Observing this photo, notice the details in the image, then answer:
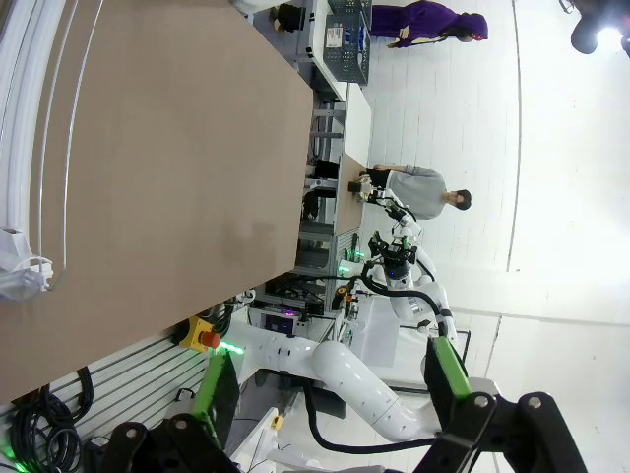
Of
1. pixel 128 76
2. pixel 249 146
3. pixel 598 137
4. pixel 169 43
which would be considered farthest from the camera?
pixel 598 137

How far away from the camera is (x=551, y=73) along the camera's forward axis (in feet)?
11.860

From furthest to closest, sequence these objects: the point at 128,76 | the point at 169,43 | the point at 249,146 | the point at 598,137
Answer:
the point at 598,137 > the point at 249,146 > the point at 169,43 > the point at 128,76

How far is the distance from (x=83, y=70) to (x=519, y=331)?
462.4 cm

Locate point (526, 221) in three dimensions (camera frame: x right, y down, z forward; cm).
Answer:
(247.4, -40.9, 382.8)

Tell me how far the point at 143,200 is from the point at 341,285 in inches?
103.58

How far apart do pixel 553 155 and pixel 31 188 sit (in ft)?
15.858

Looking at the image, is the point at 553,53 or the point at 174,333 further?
the point at 553,53

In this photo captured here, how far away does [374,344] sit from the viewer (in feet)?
12.074

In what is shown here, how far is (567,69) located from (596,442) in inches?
200.47

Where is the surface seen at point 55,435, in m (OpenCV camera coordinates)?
(-0.436, 0.294, 0.410)

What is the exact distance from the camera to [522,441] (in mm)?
88

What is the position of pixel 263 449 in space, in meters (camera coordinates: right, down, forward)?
(-0.212, 0.698, 1.136)

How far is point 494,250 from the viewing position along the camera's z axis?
3.941m

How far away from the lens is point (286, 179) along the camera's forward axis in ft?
3.290

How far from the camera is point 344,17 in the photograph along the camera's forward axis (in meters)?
1.308

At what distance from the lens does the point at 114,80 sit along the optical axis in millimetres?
355

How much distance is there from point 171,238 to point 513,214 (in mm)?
4218

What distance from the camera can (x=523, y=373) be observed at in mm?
3844

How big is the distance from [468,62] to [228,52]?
4.455 metres

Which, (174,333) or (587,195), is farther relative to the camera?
(587,195)

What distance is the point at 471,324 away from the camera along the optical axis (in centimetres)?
403.9

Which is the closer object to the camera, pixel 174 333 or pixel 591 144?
pixel 174 333
